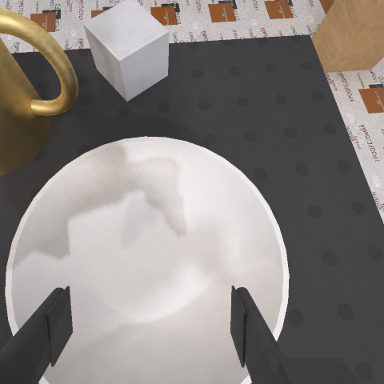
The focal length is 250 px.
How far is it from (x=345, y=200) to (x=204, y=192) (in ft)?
0.352

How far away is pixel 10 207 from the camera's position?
0.543 feet

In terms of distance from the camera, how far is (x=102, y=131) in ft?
0.633

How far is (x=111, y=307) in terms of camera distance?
150 mm

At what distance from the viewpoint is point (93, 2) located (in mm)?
1285

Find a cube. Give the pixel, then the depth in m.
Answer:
(129,47), 0.167 m

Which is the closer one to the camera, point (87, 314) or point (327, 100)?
point (87, 314)

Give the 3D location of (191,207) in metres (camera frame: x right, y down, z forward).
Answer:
(-0.001, 0.011, 0.174)

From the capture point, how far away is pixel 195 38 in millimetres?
1273

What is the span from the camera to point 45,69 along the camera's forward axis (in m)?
0.206

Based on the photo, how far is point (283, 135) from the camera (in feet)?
0.688

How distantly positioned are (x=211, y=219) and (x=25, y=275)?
0.374 ft

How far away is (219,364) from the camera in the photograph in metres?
0.131

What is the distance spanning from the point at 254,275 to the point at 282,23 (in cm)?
158.6

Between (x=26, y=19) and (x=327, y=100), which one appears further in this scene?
(x=327, y=100)

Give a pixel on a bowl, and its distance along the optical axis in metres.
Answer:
[148,263], 0.161 metres

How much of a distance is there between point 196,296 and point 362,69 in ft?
5.081

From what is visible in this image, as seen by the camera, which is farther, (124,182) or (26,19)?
(124,182)

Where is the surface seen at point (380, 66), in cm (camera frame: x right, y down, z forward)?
(91.4, -61.6, 133.2)
